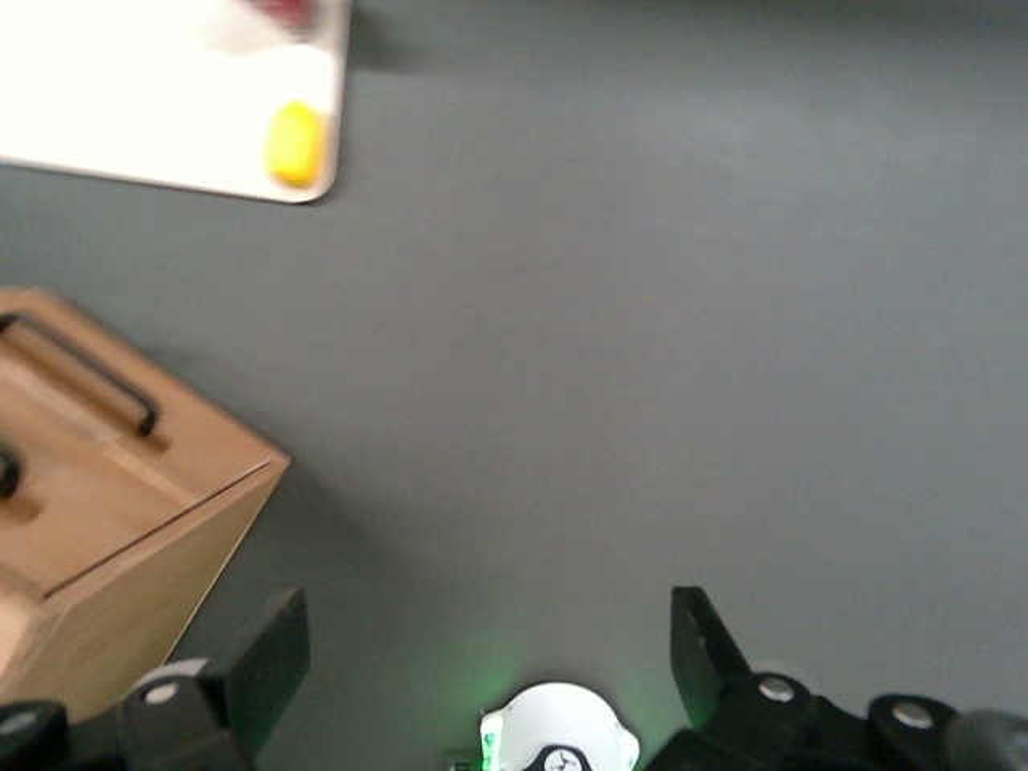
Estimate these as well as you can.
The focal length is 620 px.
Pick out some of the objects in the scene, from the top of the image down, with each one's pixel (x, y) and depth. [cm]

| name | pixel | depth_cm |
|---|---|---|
| white tray | [185, 93] | 62.4 |
| yellow block | [294, 145] | 59.2 |
| wooden drawer box | [126, 493] | 49.6 |

